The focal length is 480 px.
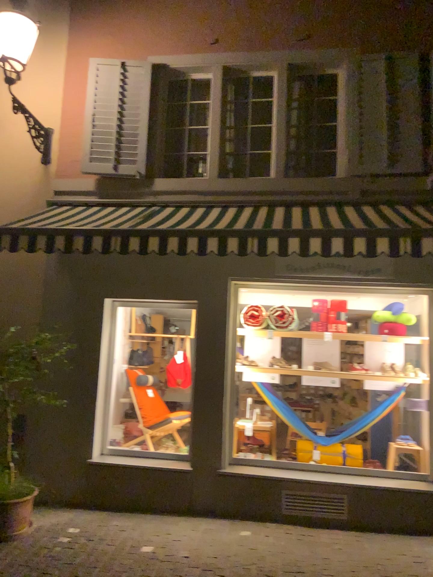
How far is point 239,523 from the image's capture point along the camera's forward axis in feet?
15.5

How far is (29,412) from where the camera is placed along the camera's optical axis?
462 centimetres

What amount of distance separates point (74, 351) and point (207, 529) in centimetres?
215

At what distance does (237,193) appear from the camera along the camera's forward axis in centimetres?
498

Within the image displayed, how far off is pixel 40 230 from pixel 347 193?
9.62 ft

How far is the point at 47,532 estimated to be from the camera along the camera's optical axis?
4246 mm

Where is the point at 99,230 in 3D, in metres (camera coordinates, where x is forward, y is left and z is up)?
(4.19, 1.02, 0.46)

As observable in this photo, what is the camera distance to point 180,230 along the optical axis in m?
4.16

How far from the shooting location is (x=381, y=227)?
3.88m

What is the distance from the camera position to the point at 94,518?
15.0ft

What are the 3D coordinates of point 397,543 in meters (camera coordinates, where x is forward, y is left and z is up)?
(4.30, -1.63, -2.34)

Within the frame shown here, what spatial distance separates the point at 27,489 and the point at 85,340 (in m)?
1.47

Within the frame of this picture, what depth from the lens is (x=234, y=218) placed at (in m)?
4.28

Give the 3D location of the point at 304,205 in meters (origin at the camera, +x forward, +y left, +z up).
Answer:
(4.49, -0.83, 0.72)

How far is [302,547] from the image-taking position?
4031 mm
